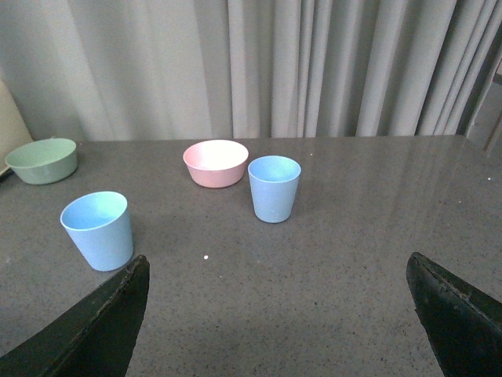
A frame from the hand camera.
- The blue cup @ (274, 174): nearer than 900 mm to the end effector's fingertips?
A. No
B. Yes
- B
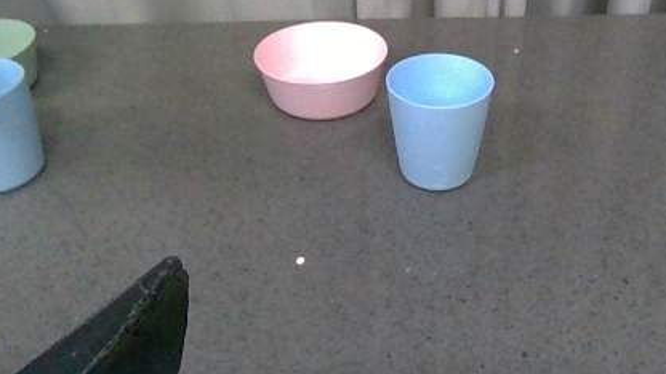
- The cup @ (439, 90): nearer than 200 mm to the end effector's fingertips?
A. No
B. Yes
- A
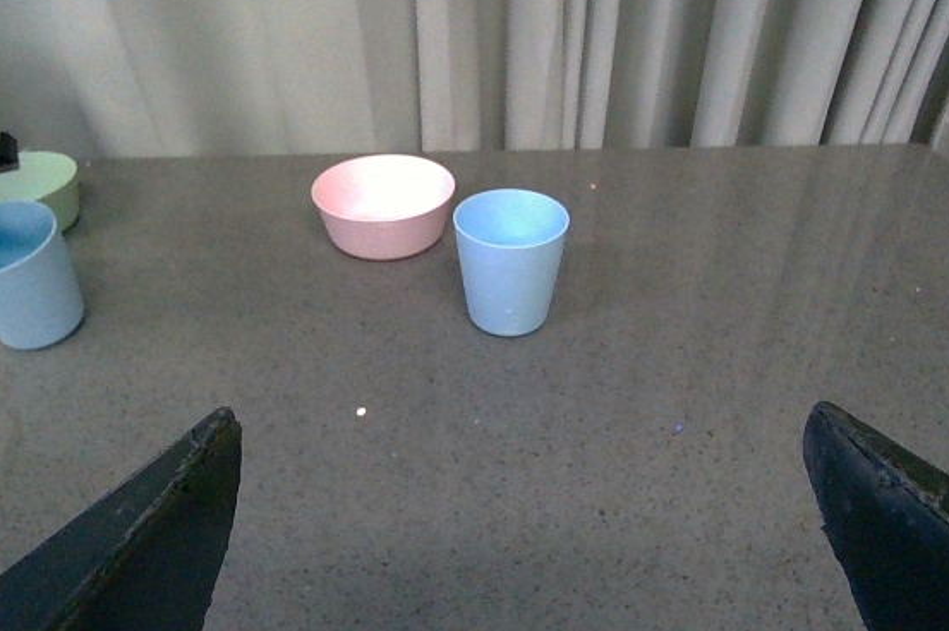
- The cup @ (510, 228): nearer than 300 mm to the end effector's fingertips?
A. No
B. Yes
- A
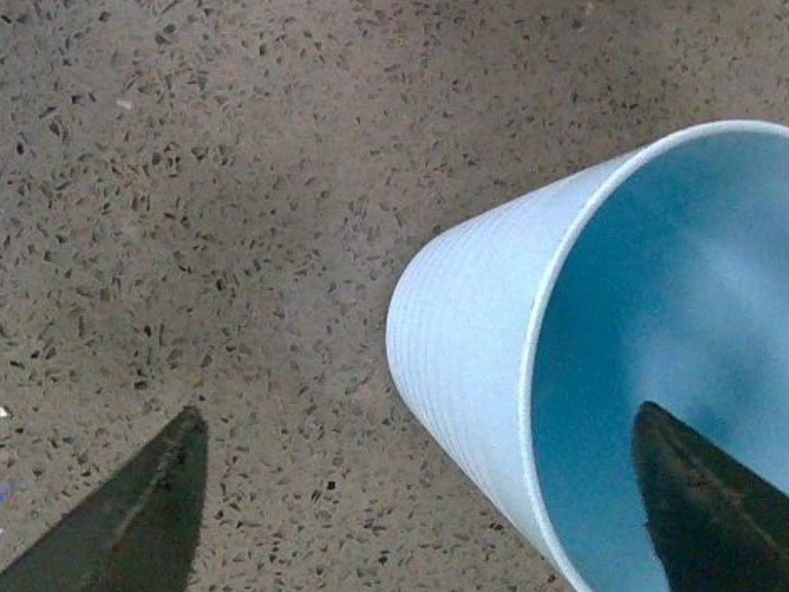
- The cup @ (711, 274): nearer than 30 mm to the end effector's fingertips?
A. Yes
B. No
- B
